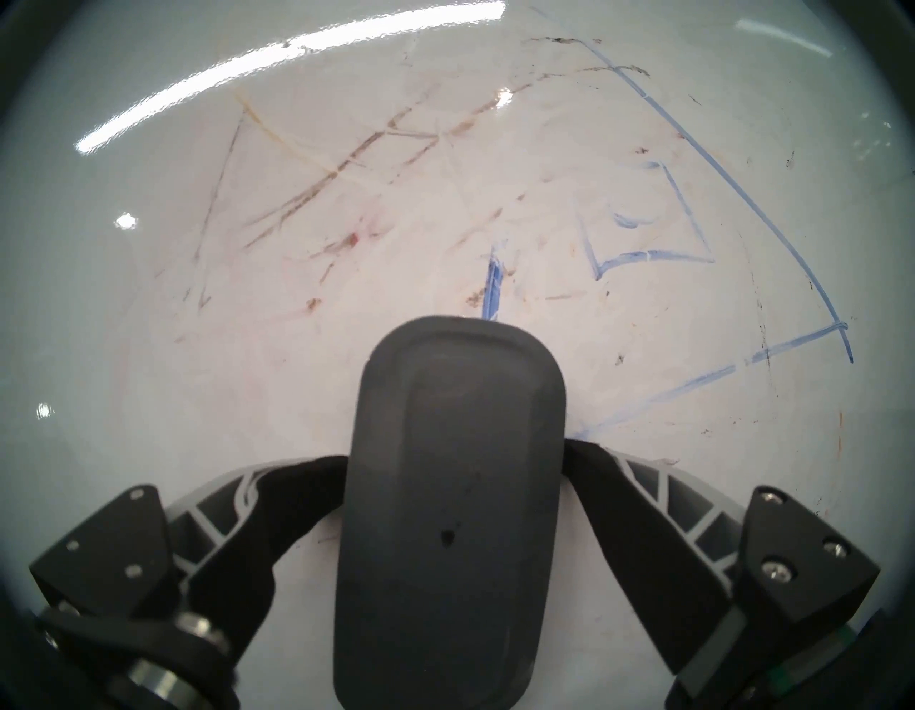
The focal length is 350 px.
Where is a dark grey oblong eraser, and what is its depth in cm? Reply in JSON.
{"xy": [455, 457], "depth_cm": 8.7}
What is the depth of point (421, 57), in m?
0.127
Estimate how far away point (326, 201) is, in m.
0.116
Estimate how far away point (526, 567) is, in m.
0.086
